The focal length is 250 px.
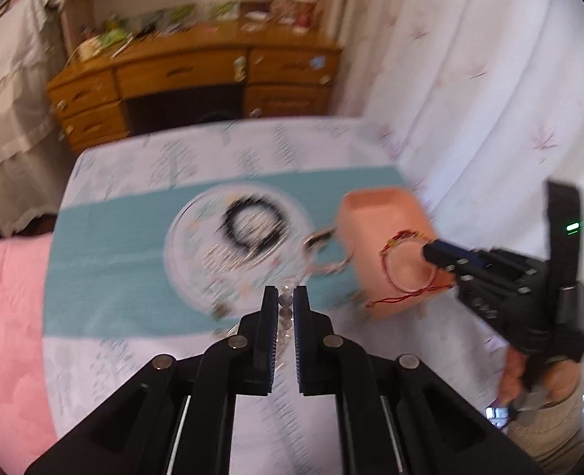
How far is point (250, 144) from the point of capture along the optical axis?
0.431 meters

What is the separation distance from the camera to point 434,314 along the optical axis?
0.309m

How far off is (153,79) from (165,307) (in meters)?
0.816

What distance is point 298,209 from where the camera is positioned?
0.369m

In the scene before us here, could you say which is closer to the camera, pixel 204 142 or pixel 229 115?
pixel 204 142

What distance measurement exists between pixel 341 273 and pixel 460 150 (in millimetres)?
394

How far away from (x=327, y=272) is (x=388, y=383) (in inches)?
10.16

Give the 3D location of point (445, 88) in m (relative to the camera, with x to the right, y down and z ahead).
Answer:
(0.342, -0.320, 0.393)

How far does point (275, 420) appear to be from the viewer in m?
0.220

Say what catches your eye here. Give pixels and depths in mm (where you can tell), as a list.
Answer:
- tray [377,210]: 388 mm
- clear beaded bracelet [283,314]
- red bracelet [406,262]
- pink blanket [7,314]
- wooden desk [196,81]: 710 mm
- black bead bracelet [252,226]

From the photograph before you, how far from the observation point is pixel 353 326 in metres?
0.290

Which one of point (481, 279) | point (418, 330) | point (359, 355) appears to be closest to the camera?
point (359, 355)

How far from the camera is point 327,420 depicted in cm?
22.6

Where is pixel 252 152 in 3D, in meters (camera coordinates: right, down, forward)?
(-0.071, -0.153, 0.421)

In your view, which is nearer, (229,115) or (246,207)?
(246,207)

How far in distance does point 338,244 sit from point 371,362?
0.920 feet

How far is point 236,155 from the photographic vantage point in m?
0.412

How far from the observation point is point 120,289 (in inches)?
10.43
